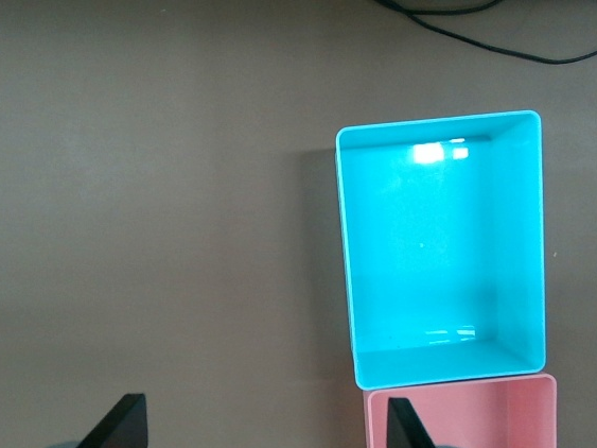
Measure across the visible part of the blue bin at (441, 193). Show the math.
True size ≈ 25.1 cm
Opposite edges: (345, 258), (541, 242)
Apparent size = √((541 - 345)² + (258 - 242)²) = 197 px
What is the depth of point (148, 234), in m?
0.589
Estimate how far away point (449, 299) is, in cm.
60.4
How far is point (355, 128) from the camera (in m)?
0.473
